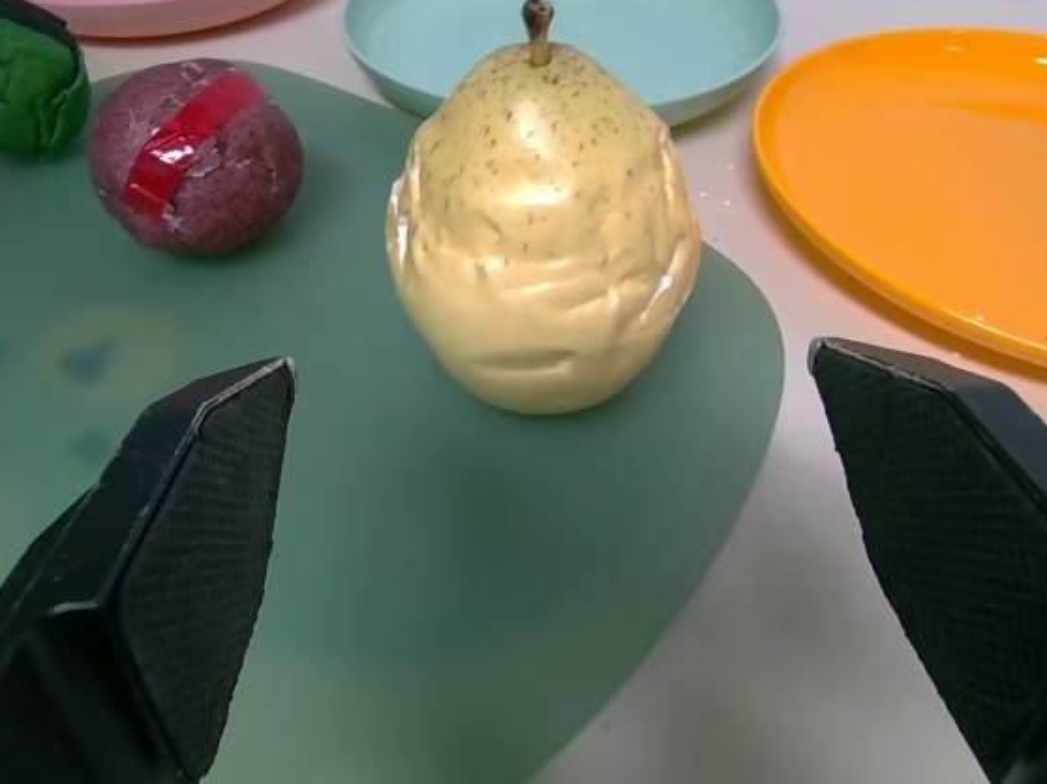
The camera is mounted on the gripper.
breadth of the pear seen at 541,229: 7.0 cm
